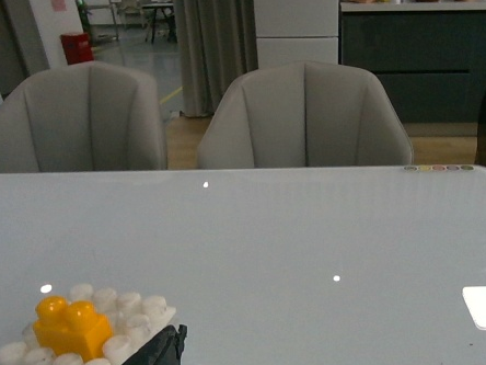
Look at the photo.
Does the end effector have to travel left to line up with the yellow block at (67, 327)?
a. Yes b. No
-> a
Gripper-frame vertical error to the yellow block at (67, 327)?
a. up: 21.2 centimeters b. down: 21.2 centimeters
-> b
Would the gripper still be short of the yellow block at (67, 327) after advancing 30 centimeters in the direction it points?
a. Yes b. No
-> b
